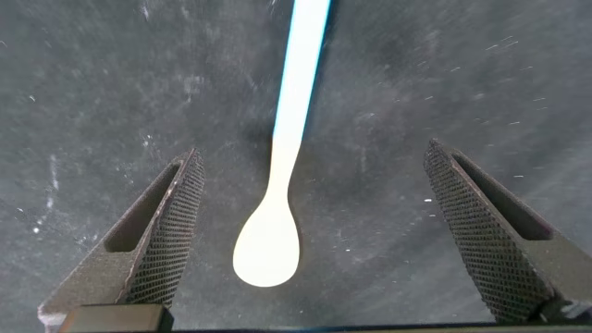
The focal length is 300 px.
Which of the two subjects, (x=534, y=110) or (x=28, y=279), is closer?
(x=534, y=110)

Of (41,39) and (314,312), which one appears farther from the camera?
(314,312)

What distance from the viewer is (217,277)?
0.207m

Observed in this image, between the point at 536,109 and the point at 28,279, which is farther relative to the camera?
the point at 28,279

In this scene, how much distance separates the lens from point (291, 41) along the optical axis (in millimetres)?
133

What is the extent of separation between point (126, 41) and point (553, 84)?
0.225 metres

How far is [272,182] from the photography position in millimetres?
172

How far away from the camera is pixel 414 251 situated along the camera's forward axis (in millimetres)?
209

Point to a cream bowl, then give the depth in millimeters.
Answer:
[266,250], 191 millimeters

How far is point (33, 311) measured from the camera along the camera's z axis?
0.206 meters

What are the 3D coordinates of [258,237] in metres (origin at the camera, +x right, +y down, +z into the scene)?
(-0.020, 0.045, 0.187)

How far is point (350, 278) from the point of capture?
0.216 m

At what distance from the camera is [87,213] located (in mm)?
176

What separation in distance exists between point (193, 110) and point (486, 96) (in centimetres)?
15.9

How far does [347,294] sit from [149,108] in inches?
7.25

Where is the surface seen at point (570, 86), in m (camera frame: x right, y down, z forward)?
(0.156, -0.044, 0.165)

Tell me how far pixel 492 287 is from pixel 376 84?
10.7cm

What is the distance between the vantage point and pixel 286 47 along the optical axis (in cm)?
14.6
